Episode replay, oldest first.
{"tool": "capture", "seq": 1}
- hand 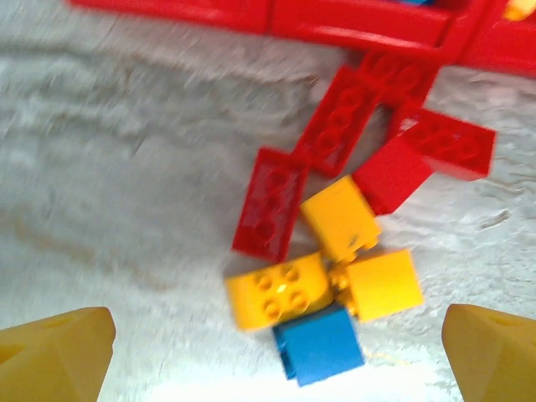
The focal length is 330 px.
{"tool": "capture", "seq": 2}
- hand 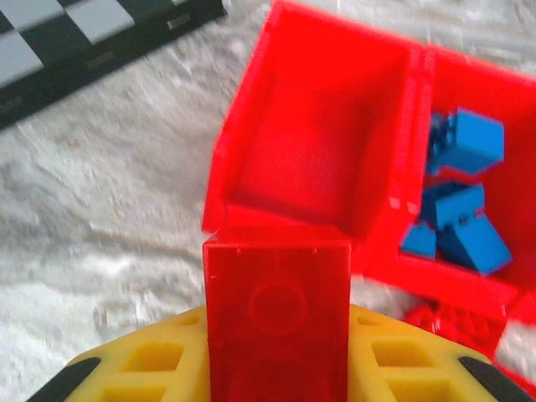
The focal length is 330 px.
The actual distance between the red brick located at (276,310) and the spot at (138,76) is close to 0.301 m.
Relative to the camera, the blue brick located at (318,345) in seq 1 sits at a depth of 0.175 m.
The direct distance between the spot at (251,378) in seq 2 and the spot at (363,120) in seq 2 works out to 0.281 m.
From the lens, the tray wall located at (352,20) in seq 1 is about 0.193 m away.
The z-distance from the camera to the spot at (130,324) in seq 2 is 0.232 m.
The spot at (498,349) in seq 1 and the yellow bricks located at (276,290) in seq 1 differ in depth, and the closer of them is the spot at (498,349) in seq 1.
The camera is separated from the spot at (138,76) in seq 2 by 0.302 m.
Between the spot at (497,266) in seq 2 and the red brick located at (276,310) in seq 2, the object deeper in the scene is the spot at (497,266) in seq 2.
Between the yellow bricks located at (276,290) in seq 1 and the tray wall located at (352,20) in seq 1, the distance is 0.164 m.
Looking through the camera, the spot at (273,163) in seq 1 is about 0.196 m away.
